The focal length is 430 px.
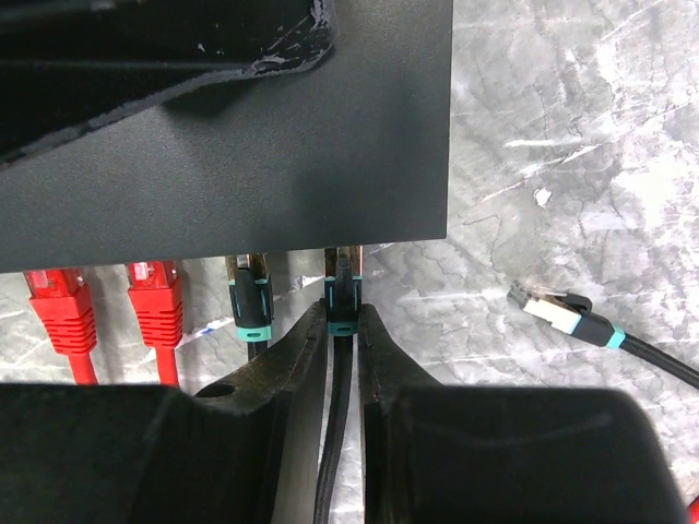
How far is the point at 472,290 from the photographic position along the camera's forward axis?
0.510ft

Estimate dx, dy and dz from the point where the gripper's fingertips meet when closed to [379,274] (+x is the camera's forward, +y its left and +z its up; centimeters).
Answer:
(0.1, -1.3, 1.3)

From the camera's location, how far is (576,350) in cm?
17.0

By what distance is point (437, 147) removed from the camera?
0.112m

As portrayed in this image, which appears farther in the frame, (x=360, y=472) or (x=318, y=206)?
(x=360, y=472)

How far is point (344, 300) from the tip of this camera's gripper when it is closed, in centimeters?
1.5

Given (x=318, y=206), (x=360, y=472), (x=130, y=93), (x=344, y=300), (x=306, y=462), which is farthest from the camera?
(x=360, y=472)

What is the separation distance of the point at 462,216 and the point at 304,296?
0.061 meters

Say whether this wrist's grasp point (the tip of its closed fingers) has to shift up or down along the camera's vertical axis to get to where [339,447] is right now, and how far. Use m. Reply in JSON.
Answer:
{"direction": "down", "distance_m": 0.052}

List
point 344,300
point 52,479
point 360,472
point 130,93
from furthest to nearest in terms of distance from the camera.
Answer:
point 360,472
point 344,300
point 130,93
point 52,479

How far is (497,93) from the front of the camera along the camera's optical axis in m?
0.128

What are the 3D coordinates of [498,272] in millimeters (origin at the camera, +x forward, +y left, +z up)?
(153, -50, -4)

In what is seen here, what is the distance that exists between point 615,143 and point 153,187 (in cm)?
13.9

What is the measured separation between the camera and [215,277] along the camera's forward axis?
146 mm

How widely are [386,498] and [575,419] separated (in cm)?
2.9

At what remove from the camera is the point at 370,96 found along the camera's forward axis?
105 mm

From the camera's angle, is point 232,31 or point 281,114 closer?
point 232,31

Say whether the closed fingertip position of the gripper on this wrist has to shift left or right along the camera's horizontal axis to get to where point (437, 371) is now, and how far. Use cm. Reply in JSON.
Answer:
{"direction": "right", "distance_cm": 3.7}

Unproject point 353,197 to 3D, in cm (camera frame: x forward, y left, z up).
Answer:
(11.4, 0.1, 1.7)

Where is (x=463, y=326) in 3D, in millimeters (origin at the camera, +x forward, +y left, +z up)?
(161, -40, -25)

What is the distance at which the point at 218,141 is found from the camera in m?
0.105

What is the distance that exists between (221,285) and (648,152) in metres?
0.149

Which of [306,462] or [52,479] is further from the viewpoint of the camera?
[306,462]

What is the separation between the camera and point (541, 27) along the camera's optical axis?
122 mm

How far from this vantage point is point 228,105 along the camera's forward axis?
103mm

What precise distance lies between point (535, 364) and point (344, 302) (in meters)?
0.088

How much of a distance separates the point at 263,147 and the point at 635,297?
14.6 cm
